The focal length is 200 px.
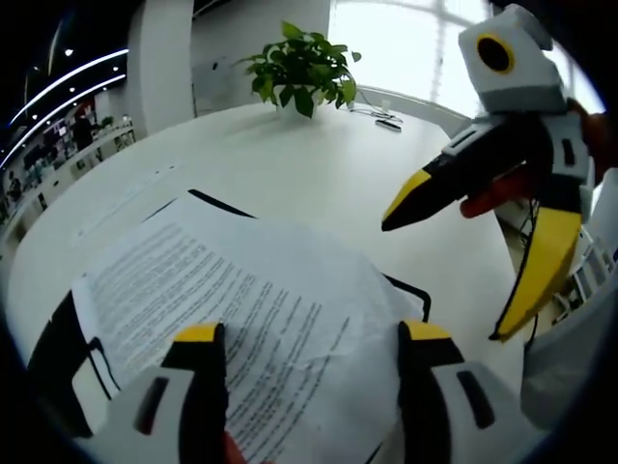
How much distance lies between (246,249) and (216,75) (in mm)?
3278

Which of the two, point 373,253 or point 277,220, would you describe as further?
point 277,220

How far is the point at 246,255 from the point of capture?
0.162 meters

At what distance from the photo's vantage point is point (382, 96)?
5.492 feet

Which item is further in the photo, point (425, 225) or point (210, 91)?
point (210, 91)

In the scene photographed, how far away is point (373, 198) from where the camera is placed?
0.261 m

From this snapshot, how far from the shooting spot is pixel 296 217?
0.717ft

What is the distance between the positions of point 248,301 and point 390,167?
0.338 metres

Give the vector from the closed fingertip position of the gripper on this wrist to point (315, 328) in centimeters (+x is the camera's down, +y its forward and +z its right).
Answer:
(0.2, 0.3, -0.1)

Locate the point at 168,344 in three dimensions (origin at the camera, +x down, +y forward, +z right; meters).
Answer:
(0.076, 0.097, -0.097)

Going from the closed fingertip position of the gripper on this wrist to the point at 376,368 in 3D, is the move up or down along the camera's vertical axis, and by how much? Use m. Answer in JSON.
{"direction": "down", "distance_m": 0.022}

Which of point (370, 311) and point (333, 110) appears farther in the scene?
point (333, 110)

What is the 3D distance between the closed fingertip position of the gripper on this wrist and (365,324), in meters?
0.032

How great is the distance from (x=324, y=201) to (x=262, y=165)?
0.142 m

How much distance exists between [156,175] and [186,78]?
270.8cm

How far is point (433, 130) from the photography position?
34.74 inches

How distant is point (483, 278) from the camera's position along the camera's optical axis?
0.164 metres

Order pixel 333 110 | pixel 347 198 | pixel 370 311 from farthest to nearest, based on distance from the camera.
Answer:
pixel 333 110 > pixel 347 198 > pixel 370 311

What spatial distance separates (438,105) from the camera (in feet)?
4.873

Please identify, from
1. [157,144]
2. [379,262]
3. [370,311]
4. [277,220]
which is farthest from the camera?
[157,144]

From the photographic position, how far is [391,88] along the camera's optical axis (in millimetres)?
1621

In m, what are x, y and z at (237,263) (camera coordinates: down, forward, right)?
(0.025, 0.155, -0.060)

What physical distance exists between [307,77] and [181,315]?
63.7cm

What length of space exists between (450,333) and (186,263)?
0.231 metres

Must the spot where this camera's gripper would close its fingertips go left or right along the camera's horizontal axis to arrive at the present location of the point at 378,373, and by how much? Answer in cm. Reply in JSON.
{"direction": "right", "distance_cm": 3.6}

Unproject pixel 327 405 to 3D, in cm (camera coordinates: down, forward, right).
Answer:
(9.5, 8.1, 0.9)

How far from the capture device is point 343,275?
150 mm
